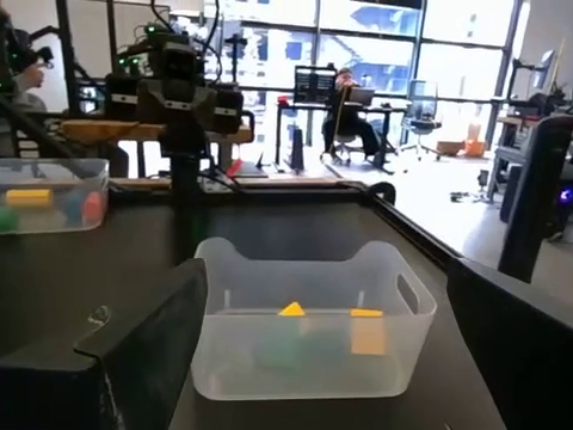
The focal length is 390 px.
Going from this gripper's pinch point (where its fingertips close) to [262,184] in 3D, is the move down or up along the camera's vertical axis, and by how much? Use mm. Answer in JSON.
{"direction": "up", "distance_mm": 82}

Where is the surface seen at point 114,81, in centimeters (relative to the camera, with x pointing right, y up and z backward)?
(-22.8, 17.7, -51.7)

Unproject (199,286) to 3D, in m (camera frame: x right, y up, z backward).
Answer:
(-0.022, -0.018, -0.099)

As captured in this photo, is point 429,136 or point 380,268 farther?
point 429,136

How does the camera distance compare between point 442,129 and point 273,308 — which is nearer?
point 273,308

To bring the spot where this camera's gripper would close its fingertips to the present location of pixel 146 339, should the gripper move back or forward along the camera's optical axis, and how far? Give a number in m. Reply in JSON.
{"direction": "back", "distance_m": 0.037}

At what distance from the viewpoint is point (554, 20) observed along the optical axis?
141.97 inches

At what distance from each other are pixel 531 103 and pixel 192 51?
137.77 inches

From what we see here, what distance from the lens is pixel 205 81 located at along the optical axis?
1.914ft

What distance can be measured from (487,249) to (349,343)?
260.2 cm

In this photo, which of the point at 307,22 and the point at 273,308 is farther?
the point at 307,22

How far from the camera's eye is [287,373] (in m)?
0.318

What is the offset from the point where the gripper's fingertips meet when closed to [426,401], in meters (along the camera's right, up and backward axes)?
(0.104, -0.140, -0.212)

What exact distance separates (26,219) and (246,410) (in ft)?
1.529

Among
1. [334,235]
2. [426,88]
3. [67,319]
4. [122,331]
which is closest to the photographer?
[122,331]

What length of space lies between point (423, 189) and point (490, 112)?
1.398 meters

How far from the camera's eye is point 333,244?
60.8 centimetres

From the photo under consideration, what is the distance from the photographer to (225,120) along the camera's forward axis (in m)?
0.569

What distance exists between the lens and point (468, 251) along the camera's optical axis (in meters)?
2.498

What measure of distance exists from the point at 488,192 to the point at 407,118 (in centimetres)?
128.3

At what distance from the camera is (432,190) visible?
385.8 centimetres

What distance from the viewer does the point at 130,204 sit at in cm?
72.1

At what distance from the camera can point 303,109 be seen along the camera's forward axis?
380.3 cm

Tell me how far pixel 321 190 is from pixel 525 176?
1.082 meters

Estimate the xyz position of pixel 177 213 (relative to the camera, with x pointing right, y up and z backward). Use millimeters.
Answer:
(-194, 3, -695)

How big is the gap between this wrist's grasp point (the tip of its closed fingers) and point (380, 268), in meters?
0.331

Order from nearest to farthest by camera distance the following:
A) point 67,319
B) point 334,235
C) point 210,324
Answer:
point 210,324
point 67,319
point 334,235
